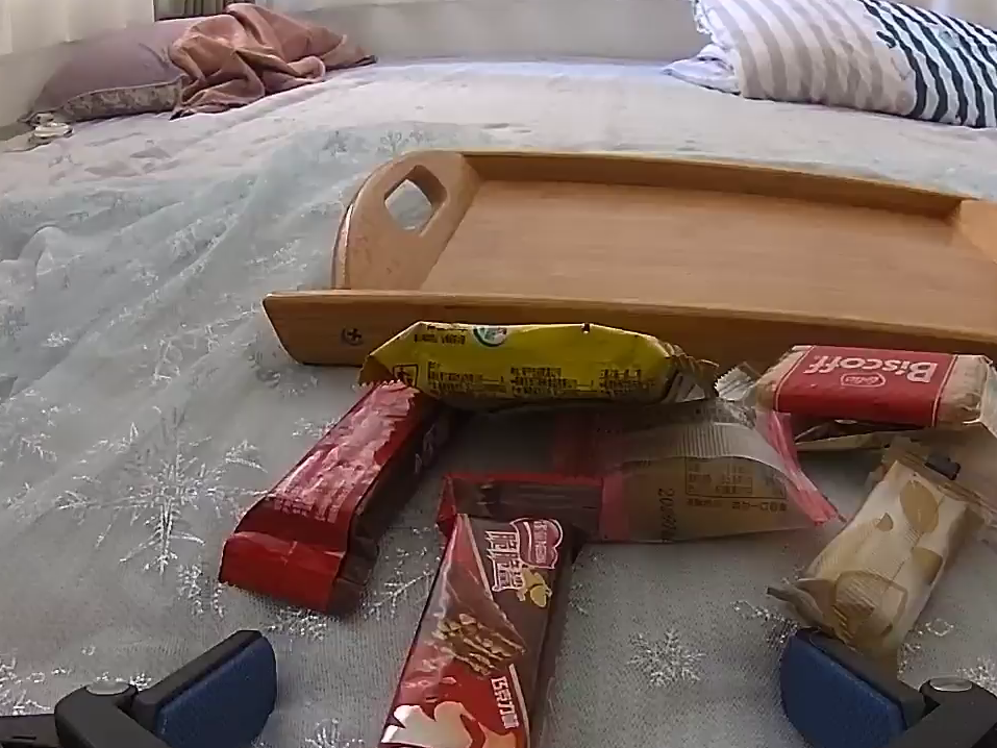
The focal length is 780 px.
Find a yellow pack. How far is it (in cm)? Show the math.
Location: (460, 363)
Edge pixels: (538, 402), (539, 324)
Apparent size = √((539 − 538)² + (402 − 324)²) = 78 px
Real size ≈ 1.9 cm
Depth = focal length × real size / apparent size = 780 × 1.9 / 78 = 19.0 cm
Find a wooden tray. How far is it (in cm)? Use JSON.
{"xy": [732, 265], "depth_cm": 33.6}
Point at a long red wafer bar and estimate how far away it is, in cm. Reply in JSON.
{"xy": [304, 546], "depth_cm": 16.8}
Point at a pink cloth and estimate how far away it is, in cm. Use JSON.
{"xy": [246, 53], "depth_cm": 99.9}
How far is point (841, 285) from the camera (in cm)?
32.1
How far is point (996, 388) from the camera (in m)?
0.187
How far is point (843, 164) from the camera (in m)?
0.533
